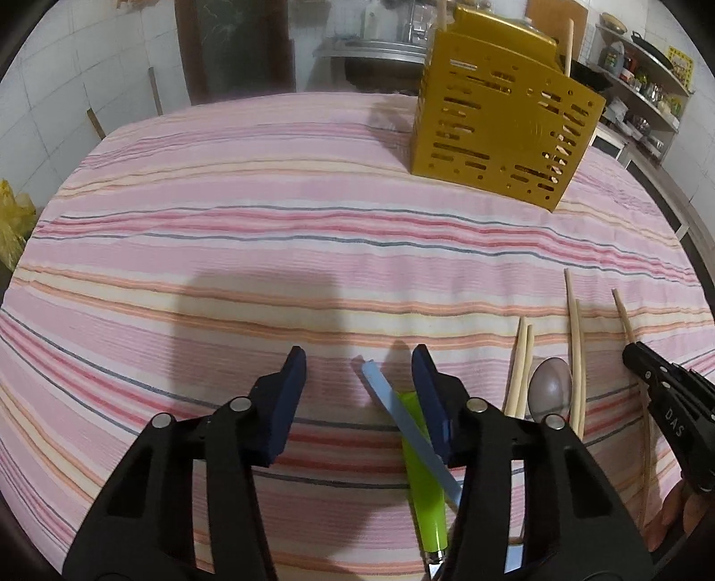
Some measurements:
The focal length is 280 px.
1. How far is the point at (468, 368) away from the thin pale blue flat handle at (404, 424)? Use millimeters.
47
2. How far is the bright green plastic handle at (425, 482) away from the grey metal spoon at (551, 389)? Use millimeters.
80
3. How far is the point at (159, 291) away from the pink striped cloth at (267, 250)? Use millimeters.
79
